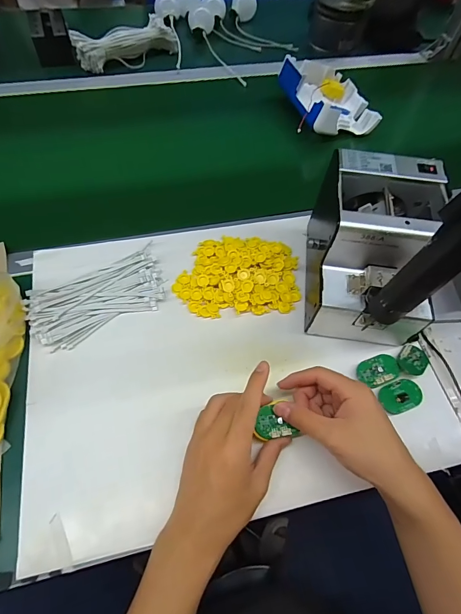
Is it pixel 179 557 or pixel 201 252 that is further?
pixel 201 252

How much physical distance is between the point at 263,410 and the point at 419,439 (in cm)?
18.7

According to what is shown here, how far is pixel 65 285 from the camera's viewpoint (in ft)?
1.492

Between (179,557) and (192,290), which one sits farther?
(192,290)

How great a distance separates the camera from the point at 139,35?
0.732 metres

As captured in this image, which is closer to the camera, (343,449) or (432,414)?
(343,449)

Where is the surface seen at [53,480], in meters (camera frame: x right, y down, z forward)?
(-0.183, 0.179, 0.360)

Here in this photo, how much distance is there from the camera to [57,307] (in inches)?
17.09

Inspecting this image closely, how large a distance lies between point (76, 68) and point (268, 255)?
61.0 cm

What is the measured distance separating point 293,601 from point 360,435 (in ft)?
0.829

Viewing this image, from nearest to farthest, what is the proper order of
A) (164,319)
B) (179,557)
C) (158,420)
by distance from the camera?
(179,557) < (158,420) < (164,319)

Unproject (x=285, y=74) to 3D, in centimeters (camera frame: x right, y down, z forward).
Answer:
(10.3, -43.5, 65.9)

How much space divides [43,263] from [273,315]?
0.325 metres

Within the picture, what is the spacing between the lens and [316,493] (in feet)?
1.280

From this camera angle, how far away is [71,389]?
41.1 cm

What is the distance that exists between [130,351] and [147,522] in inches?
7.45

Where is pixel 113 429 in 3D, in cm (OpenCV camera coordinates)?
(-13.5, 14.1, 40.1)

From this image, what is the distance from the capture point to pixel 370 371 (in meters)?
0.426

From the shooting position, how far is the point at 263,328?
0.456m

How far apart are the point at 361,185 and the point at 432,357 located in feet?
0.767

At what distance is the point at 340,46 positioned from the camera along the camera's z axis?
0.788 meters

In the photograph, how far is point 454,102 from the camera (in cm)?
101.9

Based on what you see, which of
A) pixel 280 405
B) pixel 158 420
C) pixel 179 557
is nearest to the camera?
pixel 179 557
